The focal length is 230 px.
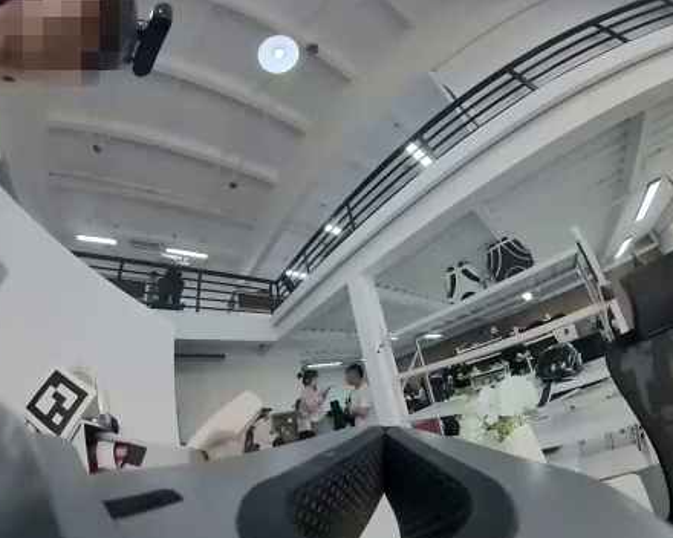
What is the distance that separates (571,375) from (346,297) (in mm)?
2656

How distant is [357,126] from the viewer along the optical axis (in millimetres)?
3773

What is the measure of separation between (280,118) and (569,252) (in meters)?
5.447

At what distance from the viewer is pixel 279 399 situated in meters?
4.661

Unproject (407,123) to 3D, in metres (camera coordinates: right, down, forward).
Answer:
(1.402, -3.276, 4.670)

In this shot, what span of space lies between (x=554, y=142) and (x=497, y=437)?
2.066m

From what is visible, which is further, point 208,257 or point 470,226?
point 208,257

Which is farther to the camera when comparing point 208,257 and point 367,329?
point 208,257

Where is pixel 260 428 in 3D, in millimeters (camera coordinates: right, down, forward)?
(-1326, 2454, 3162)

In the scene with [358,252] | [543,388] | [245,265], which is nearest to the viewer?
[543,388]

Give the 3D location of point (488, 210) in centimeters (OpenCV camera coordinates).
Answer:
(151.0, -66.7, 205.1)

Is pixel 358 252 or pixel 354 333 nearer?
pixel 358 252

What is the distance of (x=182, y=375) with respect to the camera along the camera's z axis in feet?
13.776

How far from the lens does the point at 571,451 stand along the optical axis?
0.973m

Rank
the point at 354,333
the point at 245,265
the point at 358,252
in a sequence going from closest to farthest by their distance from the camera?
the point at 358,252, the point at 354,333, the point at 245,265

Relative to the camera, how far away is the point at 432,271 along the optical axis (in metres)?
3.356

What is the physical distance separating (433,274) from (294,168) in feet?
12.895

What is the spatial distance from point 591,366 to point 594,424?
44.3cm

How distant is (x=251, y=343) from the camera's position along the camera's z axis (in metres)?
4.319

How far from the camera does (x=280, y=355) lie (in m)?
5.254

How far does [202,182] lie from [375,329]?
5836mm

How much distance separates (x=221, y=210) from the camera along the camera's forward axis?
21.560 feet

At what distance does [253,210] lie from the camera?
6.758 metres
